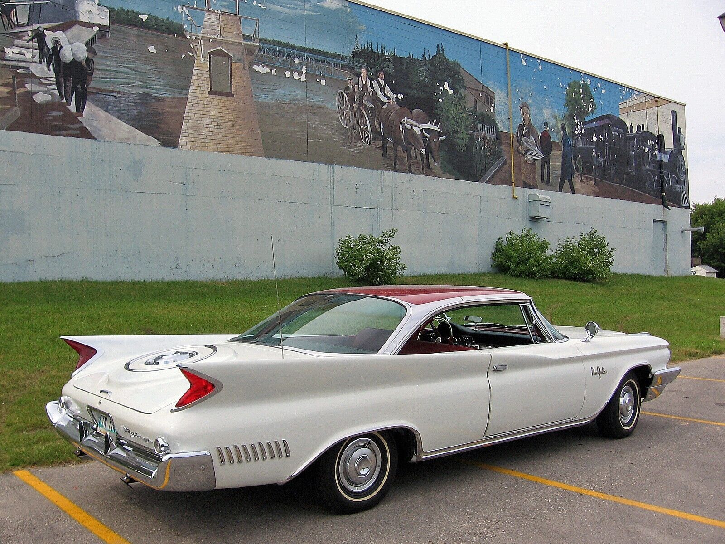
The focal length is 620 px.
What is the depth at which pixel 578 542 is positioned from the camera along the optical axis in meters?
3.52

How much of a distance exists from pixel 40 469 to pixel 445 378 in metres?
3.23

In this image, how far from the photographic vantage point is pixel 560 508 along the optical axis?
4031 mm

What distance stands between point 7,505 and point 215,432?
6.05 feet

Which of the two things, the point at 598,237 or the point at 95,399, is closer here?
the point at 95,399

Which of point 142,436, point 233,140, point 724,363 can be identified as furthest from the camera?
point 233,140

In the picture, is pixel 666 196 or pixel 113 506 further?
pixel 666 196

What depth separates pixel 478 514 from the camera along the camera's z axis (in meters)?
3.92

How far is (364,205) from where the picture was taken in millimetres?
18656

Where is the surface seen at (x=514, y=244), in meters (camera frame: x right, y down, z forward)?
(5.48, -1.00, 22.19)

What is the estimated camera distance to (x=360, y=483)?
3.86 metres

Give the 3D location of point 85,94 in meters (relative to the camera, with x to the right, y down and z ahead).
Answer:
(-6.34, -4.07, 14.09)

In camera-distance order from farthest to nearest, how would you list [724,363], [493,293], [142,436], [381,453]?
[724,363]
[493,293]
[381,453]
[142,436]

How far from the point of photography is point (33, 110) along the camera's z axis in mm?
13555

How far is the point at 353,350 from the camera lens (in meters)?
4.17

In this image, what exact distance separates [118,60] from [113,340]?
11890 mm

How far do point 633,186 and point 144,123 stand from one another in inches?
877

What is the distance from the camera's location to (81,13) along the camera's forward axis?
14.2 meters

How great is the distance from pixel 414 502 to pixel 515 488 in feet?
2.67

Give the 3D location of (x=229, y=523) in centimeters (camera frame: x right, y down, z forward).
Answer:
(-81, 153, 374)

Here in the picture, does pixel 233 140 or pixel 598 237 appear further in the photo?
pixel 598 237

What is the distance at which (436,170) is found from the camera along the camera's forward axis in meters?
20.7

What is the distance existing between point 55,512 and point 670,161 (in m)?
32.2
